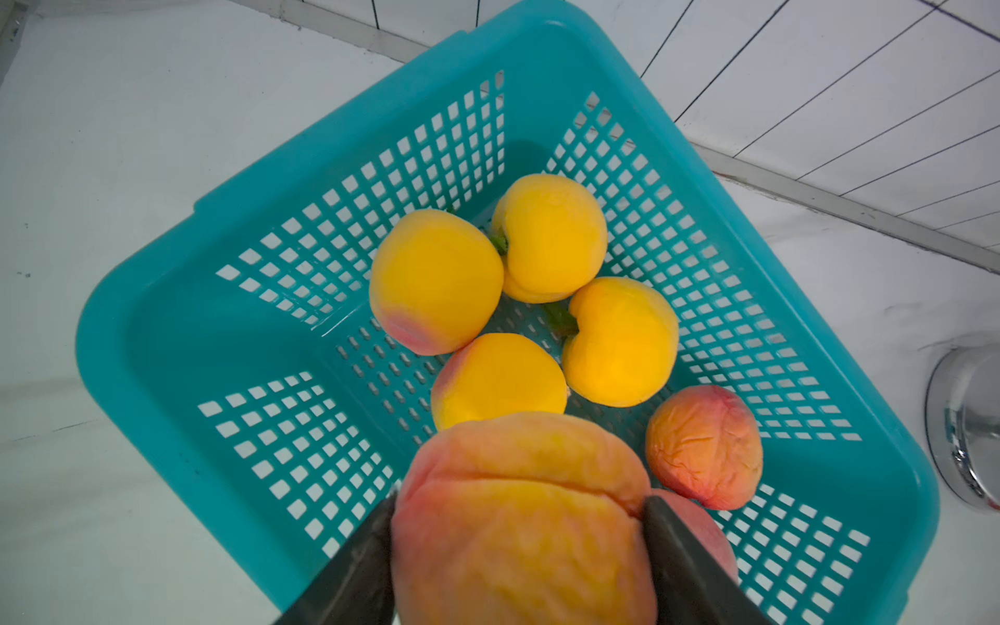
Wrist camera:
<question>Tell me how far into the scene the yellow peach at pixel (435,287) sits, measured from the camera.</question>
<answer>about 17.8 cm</answer>
<question>distance the wrinkled orange-yellow toy peach at pixel (519,543) and the yellow peach at pixel (435,287)</question>
<answer>about 12.6 cm</answer>
<question>Camera distance of the wrinkled orange-yellow toy peach at pixel (519,543)?</question>
<answer>about 7.5 cm</answer>
<question>How wide must the gripper open to fit around the yellow peach at pixel (435,287)?</question>
<answer>about 6.7 cm</answer>
